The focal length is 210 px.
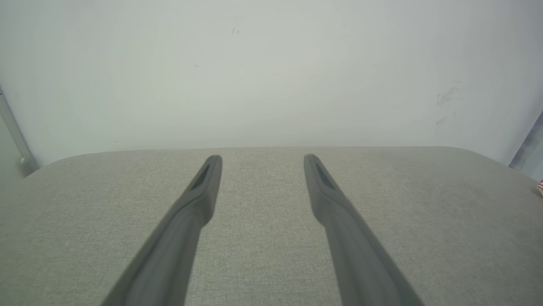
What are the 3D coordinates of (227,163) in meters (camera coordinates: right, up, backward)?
(-0.086, -0.035, -0.406)

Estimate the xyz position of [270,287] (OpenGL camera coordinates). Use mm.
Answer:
(0, -142, -205)

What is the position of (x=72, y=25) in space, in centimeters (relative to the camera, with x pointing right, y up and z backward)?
(-49.5, 30.1, -48.7)

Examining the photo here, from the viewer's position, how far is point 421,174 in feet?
1.351

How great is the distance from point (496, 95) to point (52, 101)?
1.500 metres

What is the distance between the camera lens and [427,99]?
28.26 inches

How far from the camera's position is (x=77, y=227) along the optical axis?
252 mm

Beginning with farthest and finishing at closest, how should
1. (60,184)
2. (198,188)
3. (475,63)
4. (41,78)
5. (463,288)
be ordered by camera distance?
(475,63), (41,78), (60,184), (463,288), (198,188)

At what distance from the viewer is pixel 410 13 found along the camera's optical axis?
58.3cm

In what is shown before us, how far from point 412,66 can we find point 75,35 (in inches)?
37.99

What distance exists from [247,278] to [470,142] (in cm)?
107.3

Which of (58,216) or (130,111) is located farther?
(130,111)

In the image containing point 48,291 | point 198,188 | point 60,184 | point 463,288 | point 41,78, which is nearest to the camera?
point 198,188

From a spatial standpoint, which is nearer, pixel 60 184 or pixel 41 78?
pixel 60 184

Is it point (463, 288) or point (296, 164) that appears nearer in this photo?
point (463, 288)

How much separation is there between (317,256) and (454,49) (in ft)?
2.666

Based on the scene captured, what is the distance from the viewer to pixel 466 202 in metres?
0.338

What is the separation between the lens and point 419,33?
24.11 inches

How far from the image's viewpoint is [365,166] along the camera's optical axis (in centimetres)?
42.7

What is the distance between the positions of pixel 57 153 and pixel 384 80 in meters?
1.079

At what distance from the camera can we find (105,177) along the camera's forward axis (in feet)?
1.154

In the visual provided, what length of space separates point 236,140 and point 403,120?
59.7cm

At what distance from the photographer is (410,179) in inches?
15.35
